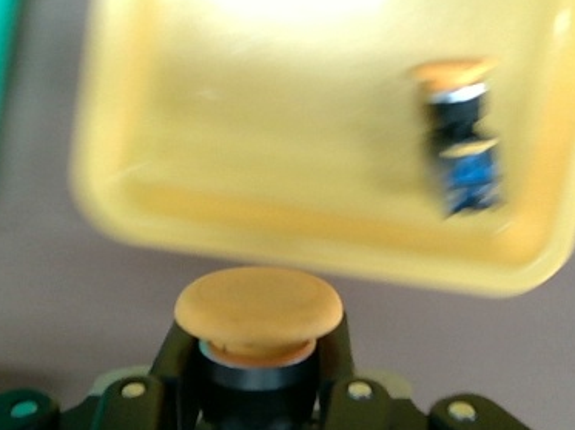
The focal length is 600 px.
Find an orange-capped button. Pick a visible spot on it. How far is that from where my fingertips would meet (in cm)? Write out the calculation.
Where the fingertips would meet: at (265, 347), depth ≈ 16.4 cm
Orange-capped button: at (259, 315), depth ≈ 13.6 cm
Forward = object depth - fingertip depth = 13.6 - 16.4 = -2.8 cm
Right of the fingertips ≈ 0.1 cm
Down from the fingertips ≈ -1.8 cm
Distance = √(forward² + right² + down²) = √((-2.8)² + 0.1² + (-1.8)²) = 3.3 cm
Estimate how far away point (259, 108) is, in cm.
32.3
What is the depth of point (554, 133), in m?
0.328
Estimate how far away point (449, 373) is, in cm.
36.1
